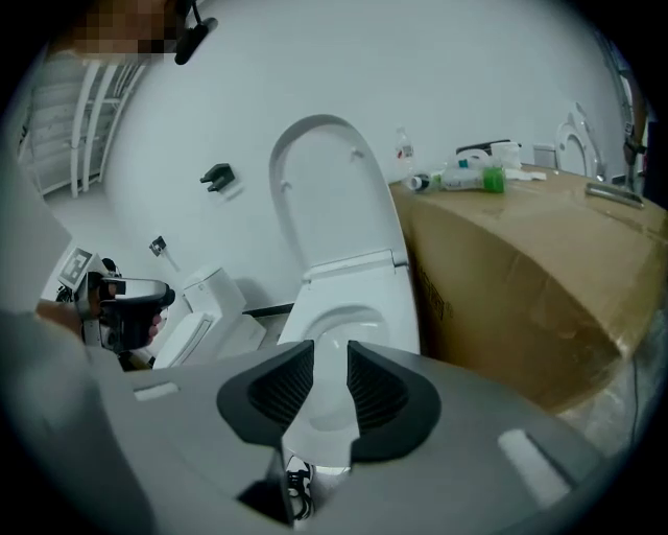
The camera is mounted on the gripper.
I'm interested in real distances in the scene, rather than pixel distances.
the spot at pixel (278, 139) to the spot at pixel (201, 271) straight line: 88.1 centimetres
the spot at pixel (215, 332) to the spot at pixel (468, 184) straight line: 123.6 centimetres
the spot at pixel (379, 144) to the spot at pixel (309, 228) straight line: 48.5 centimetres
the spot at pixel (468, 184) distance from viewpoint: 28.0 centimetres
the spot at pixel (215, 332) distance from viewpoint: 75.0 centimetres
camera proximity the spot at pixel (379, 144) vs the spot at pixel (278, 139): The spot at pixel (278, 139)
closest between the spot at pixel (221, 182) and the spot at pixel (309, 228): The spot at pixel (309, 228)
